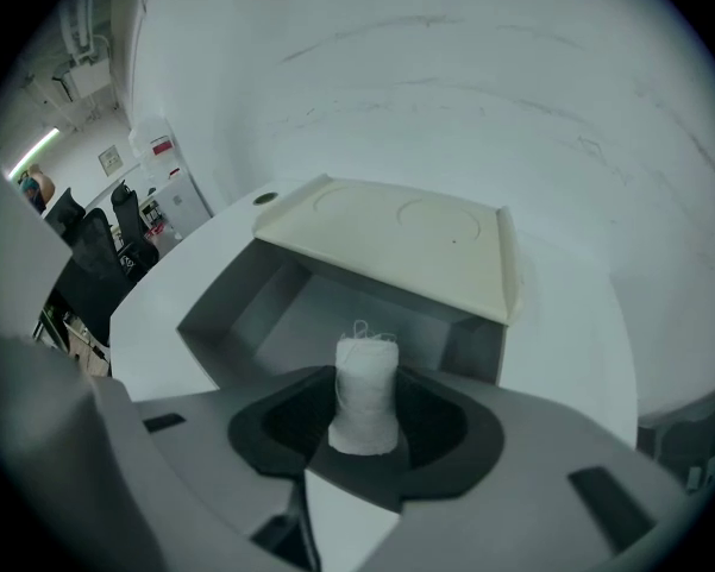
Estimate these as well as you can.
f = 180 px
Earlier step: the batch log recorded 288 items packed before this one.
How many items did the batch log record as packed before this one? The batch log recorded 288 items.
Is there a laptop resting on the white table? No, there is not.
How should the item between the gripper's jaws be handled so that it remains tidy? It should be held gently around its body, taking care not to snag the loose strands at the top.
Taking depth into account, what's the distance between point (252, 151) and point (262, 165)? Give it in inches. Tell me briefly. The Euclidean distance from point (252, 151) to point (262, 165) measures 2.2 inches.
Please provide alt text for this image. A robotic gripper holds a white spool of thread in front of an open box on a white table.
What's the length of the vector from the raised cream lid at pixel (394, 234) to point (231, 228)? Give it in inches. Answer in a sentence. The distance of the raised cream lid at pixel (394, 234) from point (231, 228) is about 13.7 inches.
